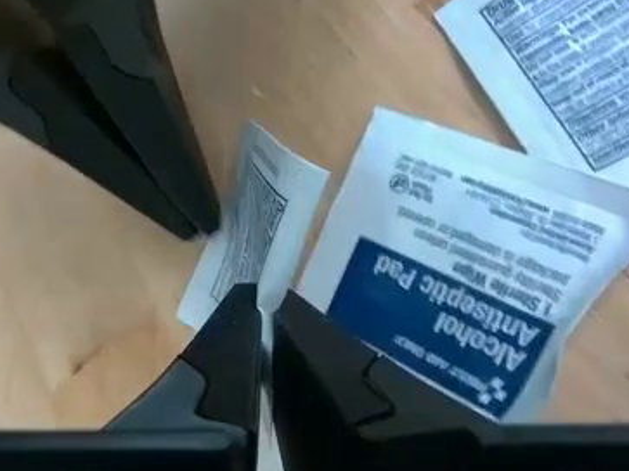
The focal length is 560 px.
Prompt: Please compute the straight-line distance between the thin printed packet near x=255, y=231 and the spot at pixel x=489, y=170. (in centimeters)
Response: I get 4.9 cm.

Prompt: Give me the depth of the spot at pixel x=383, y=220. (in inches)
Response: Around 4.6 in.

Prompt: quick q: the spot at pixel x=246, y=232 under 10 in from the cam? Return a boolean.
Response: true

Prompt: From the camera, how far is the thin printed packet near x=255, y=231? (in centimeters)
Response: Maybe 12.6 cm.

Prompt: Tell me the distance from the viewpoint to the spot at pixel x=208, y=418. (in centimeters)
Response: I'd estimate 6.0 cm.

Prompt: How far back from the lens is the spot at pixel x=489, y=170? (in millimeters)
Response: 109 mm or so.

